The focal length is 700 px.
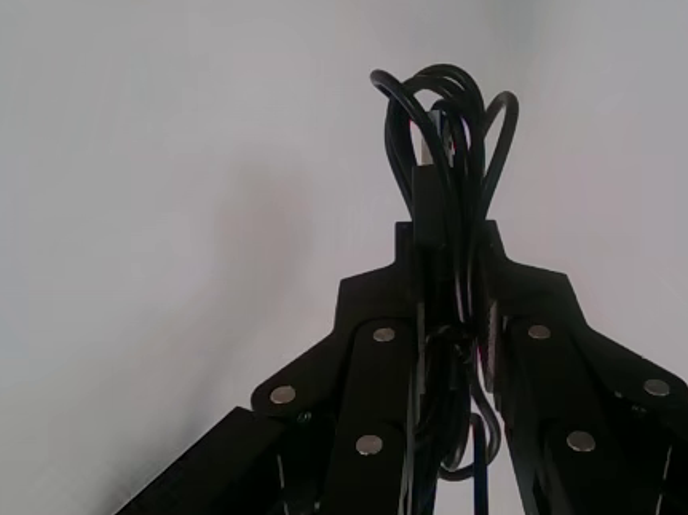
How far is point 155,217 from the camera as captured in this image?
8.97 inches

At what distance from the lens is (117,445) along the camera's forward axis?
8.74 inches

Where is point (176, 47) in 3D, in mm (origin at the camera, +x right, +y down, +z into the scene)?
(-54, -69, 230)

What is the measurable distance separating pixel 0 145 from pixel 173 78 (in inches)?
2.16

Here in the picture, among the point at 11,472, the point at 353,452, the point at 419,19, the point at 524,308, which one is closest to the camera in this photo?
the point at 353,452

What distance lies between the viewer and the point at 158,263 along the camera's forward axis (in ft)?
0.747

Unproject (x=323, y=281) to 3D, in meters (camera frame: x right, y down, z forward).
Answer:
(-0.007, 0.008, 0.247)

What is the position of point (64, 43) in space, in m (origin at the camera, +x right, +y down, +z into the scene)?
(-0.085, -0.066, 0.218)

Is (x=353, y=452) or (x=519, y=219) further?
(x=519, y=219)

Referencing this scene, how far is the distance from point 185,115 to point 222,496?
169mm

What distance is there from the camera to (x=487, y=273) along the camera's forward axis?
0.130 m

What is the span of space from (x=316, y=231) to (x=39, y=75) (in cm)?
9.9

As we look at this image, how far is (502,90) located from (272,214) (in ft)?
0.358

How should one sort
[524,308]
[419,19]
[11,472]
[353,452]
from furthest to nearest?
[419,19]
[11,472]
[524,308]
[353,452]

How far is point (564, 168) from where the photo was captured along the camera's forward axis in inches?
11.31

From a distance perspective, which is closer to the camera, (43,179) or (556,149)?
(43,179)

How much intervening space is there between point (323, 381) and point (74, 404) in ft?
0.459

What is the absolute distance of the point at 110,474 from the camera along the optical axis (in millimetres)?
221

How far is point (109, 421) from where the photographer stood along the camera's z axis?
221mm

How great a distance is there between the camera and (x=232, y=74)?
237 mm

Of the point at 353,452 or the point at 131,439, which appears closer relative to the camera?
the point at 353,452

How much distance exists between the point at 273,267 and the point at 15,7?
11.1cm

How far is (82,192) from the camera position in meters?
0.220
